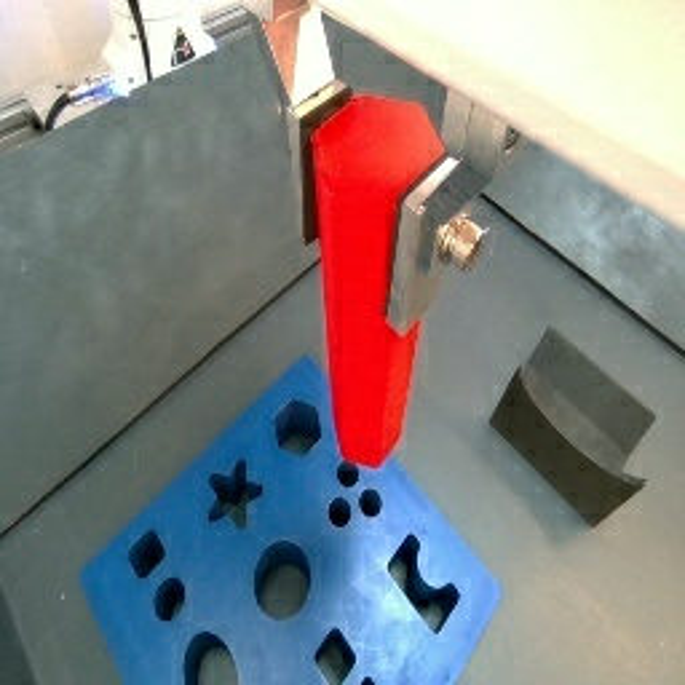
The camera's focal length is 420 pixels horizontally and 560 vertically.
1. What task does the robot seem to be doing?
Inserting a peg into a matching hole
2. Give me the depth of the surface at (576, 295). Answer in centimeters. Answer in a sentence.
The estimated depth of the surface at (576, 295) from the camera is 52.8 centimeters.
3. From the camera, how far is the surface at (57, 28)? Answer in centimeters. Answer in a sentence.
The camera sees the surface at (57, 28) at a depth of 71.9 centimeters.
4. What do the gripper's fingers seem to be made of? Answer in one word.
Metal
5. The blue holed block at (373, 571) — depth? Answer in centimeters. Answer in a sentence.
Relative to the camera, the blue holed block at (373, 571) sits at a depth of 31.8 centimeters.
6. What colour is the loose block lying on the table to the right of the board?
Dark grey or black
